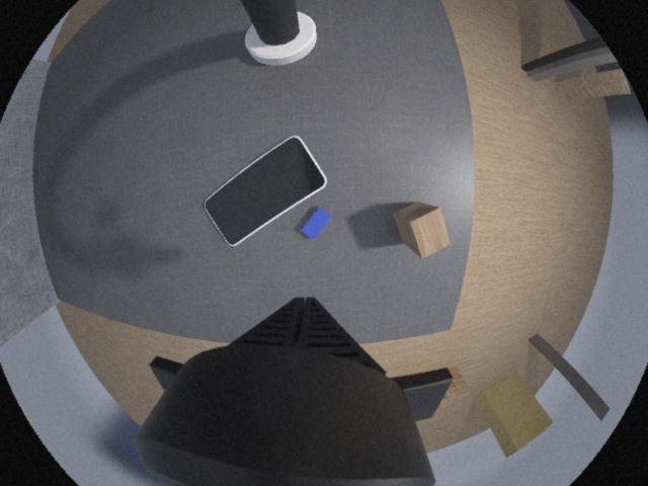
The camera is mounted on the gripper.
Camera-to-spot at (333, 262) range?
about 0.271 m
Find the depth of the phone at (264, 190).
about 0.237 m
what is distance of the block at (316, 223) to the camera
about 0.246 m
Please determine how far apart the spot at (344, 93) and the phone at (264, 190) are.
about 0.152 m
